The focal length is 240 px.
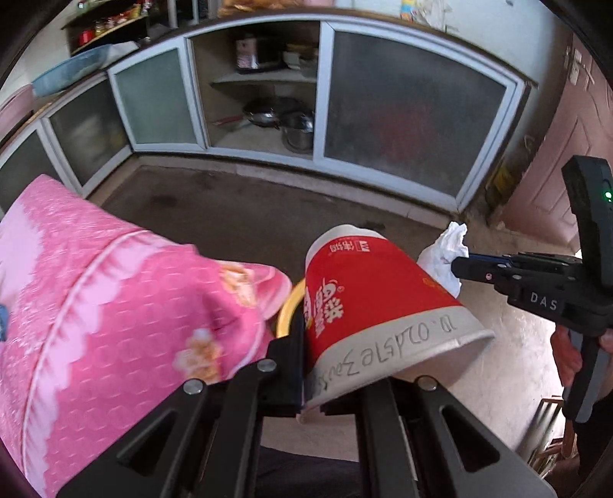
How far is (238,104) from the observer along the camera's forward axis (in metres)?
1.01

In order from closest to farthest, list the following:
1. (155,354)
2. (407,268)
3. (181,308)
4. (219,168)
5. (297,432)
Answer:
(407,268) < (155,354) < (181,308) < (297,432) < (219,168)

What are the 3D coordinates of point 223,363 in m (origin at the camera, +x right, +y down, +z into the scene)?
(-0.065, 0.080, 0.165)

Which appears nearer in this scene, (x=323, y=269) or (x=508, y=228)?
(x=323, y=269)

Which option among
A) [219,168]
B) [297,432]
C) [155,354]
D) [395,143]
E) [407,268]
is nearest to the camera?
[407,268]

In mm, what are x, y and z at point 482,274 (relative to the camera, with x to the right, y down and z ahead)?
(137, 10, 145)

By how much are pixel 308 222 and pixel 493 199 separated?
102.3 cm

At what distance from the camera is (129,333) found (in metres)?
0.12

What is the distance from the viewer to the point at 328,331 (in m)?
0.08

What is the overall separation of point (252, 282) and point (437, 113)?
743mm

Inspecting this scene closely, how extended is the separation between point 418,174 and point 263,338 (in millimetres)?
814

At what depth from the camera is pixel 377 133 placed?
0.69 meters

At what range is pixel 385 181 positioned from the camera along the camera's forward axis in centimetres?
80.9

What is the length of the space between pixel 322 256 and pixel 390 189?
80.4 cm

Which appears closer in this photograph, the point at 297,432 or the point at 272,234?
the point at 297,432

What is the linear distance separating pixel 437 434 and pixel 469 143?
85.0 centimetres

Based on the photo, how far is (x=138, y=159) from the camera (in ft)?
3.69

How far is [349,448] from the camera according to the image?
0.47m

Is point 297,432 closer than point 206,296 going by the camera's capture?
No

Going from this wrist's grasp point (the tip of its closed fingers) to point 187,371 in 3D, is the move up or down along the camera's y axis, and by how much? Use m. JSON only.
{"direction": "down", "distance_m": 0.039}

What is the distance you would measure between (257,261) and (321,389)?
74.4 centimetres

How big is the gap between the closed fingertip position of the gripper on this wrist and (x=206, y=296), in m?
0.08

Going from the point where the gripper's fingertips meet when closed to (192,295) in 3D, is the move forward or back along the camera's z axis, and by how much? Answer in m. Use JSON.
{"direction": "forward", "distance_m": 0.021}

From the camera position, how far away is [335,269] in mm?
103

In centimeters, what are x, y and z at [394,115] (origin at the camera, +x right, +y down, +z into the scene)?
(28.3, -46.4, 61.5)

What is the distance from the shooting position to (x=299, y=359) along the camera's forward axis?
0.261 ft

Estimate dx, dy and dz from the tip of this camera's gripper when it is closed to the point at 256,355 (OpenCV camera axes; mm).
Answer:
(-44, 51, 67)
